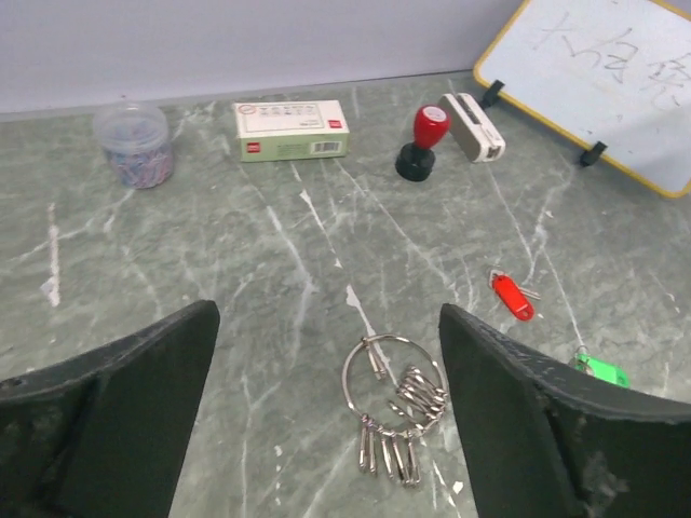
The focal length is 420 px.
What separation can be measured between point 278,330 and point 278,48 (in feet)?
1.14

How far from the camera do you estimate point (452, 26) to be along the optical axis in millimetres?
572

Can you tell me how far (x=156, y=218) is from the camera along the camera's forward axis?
1.234 feet

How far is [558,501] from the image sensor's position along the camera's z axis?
0.225ft

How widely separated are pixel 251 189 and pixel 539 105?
38.2cm

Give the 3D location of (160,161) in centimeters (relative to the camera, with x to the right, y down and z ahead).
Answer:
(-16.8, -9.2, 38.3)

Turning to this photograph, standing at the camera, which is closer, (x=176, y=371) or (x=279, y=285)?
(x=176, y=371)

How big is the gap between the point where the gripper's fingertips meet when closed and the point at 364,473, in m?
0.19

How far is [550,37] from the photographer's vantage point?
0.54 metres

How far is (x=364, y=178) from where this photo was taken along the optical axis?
45.2 centimetres

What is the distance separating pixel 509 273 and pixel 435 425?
17.4cm

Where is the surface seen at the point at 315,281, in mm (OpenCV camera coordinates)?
(-25, 17, 370)

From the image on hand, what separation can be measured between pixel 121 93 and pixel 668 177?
64.1 cm

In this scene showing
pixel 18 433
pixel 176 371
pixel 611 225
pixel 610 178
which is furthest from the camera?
pixel 610 178

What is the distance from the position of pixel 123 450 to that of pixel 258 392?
0.23 m

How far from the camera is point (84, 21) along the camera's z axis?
0.40 meters

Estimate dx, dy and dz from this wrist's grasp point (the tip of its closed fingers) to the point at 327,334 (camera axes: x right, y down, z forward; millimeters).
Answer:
(-15, 40, 194)

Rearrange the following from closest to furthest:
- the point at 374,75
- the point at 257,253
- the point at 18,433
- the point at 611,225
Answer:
the point at 18,433 → the point at 257,253 → the point at 611,225 → the point at 374,75

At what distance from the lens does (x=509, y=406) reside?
0.09m

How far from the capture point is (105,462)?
83mm

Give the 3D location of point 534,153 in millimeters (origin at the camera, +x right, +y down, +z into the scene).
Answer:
(241, -137, 531)

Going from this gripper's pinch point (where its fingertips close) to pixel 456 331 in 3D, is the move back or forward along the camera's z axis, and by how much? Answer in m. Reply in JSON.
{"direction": "back", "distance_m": 0.018}

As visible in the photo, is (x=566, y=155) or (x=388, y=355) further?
(x=566, y=155)

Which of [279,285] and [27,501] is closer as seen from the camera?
[27,501]

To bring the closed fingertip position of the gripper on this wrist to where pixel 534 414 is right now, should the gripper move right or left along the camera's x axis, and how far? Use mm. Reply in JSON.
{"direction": "right", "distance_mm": 33}

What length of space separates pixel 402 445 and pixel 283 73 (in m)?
0.45

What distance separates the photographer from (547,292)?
1.343 ft
